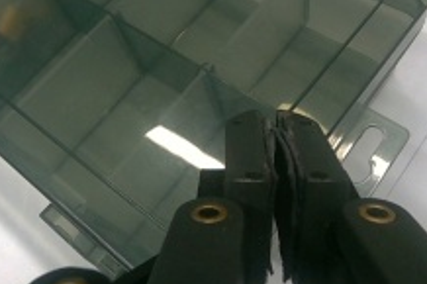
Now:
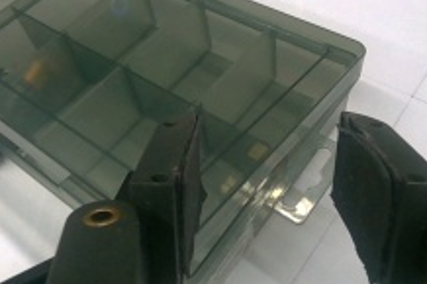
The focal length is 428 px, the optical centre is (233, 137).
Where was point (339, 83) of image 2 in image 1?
[404, 39]
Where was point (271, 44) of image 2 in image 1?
out of view
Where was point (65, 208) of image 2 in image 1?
hidden
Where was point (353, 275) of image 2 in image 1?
hidden
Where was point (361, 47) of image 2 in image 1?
out of view
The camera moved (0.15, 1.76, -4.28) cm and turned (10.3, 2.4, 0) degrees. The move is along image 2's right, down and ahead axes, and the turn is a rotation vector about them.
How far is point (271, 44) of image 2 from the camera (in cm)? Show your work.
In image 1: out of view, so can't triangulate
Depth by eye ≈ 22.3 cm
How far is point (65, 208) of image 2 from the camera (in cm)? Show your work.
In image 1: hidden, so can't triangulate
Depth by eye ≈ 21.6 cm
